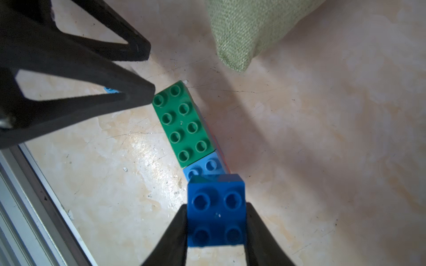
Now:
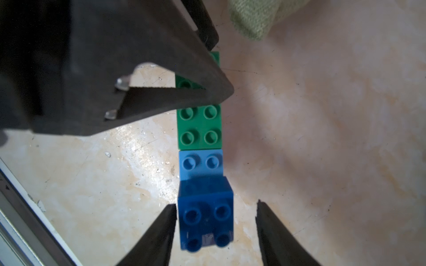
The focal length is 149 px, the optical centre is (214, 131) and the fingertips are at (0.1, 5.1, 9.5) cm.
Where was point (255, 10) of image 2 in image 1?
[236, 49]
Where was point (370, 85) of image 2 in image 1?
[368, 97]
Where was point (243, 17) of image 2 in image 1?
[228, 54]
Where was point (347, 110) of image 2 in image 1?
[347, 122]
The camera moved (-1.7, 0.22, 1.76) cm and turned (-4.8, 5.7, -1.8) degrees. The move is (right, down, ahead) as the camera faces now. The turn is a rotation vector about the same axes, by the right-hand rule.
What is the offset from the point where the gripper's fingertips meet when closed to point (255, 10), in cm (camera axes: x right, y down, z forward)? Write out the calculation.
Match in image 1: (236, 49)
Lens distortion: small
Without the rotation = (236, 49) rotated by (4.8, -5.7, 1.8) degrees = (225, 33)
Disparity in x = 225 - 255 = -30 px
Pixels from centre = 225 - 214 = 11 px
Depth = (focal length * move right - pixels from centre * move ahead) / disparity = (149 * (-1.7) - 11 * 1.76) / (-30) = (-253.3 - 19.36) / (-30) = -272.66 / (-30) = 9.1 cm
Right of the camera ~ 2.5 cm
Down from the camera ~ -6.9 cm
Offset = (right, down, depth) - fingertips = (2.5, -6.9, 9.1) - (0.1, 5.1, 9.5) = (2.4, -12.0, -0.4) cm
Between the fingers? no
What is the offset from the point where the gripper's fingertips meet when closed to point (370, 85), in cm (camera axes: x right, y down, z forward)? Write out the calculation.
Match in image 1: (368, 97)
Lens distortion: small
Without the rotation = (368, 97) rotated by (4.8, -5.7, 1.8) degrees = (344, 92)
Disparity in x = 344 - 370 = -26 px
Pixels from centre = 344 - 214 = 130 px
Depth = (focal length * move right - pixels from centre * move ahead) / disparity = (149 * (-1.7) - 130 * 1.76) / (-26) = (-253.3 - 228.8) / (-26) = -482.1 / (-26) = 18.5 cm
Right of the camera ~ 19.4 cm
Down from the camera ~ -5.3 cm
Offset = (right, down, depth) - fingertips = (19.4, -5.3, 18.5) - (0.1, 5.1, 9.5) = (19.3, -10.4, 9.0) cm
Between the fingers? no
